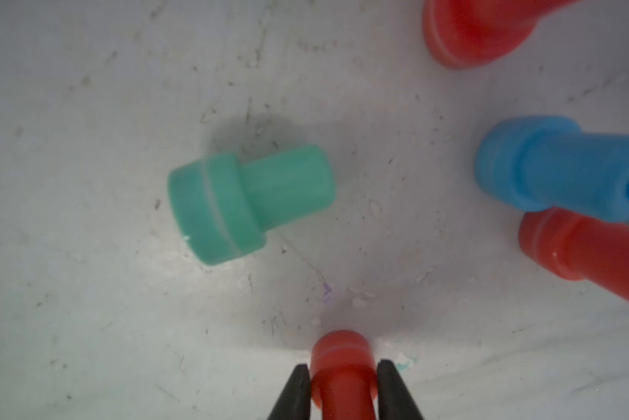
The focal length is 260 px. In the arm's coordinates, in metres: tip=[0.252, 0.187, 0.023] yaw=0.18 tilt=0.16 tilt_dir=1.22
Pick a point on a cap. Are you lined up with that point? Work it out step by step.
Cap: pixel (342, 339)
Spot straight below the gripper: (343, 376)
Offset right in the image ≈ 0.000 m
Offset up in the image ≈ 0.007 m
Image right, in the arm's axes = (cos(yaw), sin(yaw)) = (cos(0.18), sin(0.18)) = (0.984, 0.179)
Image up, in the arm's axes = (-sin(yaw), cos(yaw)) = (-0.179, 0.984)
Move = offset right × image right + offset up × image up = 0.000 × (0.984, 0.179) + 0.007 × (-0.179, 0.984) = (-0.001, 0.007) m
Goal = tip + move = (0.252, 0.187) + (-0.001, 0.007) = (0.251, 0.194) m
Length of the move = √((-0.001)² + 0.007²) = 0.007 m
Lined up (within 0.02 m)? 0.007 < 0.02, so yes
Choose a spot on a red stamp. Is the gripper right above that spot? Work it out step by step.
Red stamp: pixel (342, 388)
Spot straight below the gripper: (343, 376)
Offset right in the image ≈ -0.002 m
Offset up in the image ≈ 0.006 m (measured in the arm's xy plane; from this camera angle, the point appears below the landing spot)
Image right, in the arm's axes = (cos(yaw), sin(yaw)) = (cos(0.18), sin(0.18)) = (0.984, 0.179)
Image up, in the arm's axes = (-sin(yaw), cos(yaw)) = (-0.179, 0.984)
Move = offset right × image right + offset up × image up = -0.002 × (0.984, 0.179) + 0.006 × (-0.179, 0.984) = (-0.003, 0.006) m
Goal = tip + move = (0.252, 0.187) + (-0.003, 0.006) = (0.249, 0.193) m
Length of the move = √((-0.003)² + 0.006²) = 0.007 m
Lined up (within 0.02 m)? 0.007 < 0.02, so yes
